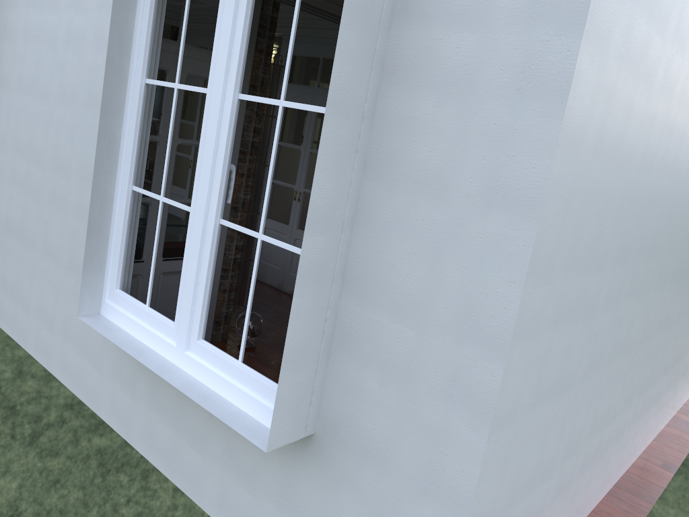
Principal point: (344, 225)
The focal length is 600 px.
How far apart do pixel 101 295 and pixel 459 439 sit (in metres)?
2.12

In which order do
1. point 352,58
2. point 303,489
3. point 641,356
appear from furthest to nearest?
point 641,356 > point 303,489 > point 352,58

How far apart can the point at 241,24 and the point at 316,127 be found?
383 centimetres

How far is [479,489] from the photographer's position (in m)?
1.97

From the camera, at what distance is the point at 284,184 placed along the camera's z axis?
6603 millimetres

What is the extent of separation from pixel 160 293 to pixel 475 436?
10.0ft

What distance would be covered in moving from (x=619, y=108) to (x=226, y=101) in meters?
1.55

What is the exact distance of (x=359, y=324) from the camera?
88.6 inches

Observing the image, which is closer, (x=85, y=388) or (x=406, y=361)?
(x=406, y=361)

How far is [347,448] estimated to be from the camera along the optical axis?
90.3 inches

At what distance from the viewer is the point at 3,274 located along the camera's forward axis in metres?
4.42

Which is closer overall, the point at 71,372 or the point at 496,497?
the point at 496,497

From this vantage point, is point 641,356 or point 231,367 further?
point 641,356

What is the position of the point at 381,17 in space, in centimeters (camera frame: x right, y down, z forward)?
(13, -73, 210)

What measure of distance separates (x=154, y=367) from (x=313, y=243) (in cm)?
113

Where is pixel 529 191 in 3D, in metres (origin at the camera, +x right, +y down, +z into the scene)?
(0.57, -0.10, 1.82)

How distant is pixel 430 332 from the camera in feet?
6.72

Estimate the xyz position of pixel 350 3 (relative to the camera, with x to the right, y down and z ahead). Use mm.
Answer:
(21, -731, 1968)

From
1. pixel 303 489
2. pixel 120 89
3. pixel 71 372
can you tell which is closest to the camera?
pixel 303 489

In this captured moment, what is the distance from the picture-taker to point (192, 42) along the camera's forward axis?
7.65 metres

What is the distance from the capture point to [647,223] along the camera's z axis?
2806mm

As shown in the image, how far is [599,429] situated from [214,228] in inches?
87.5

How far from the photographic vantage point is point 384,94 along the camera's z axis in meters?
2.17
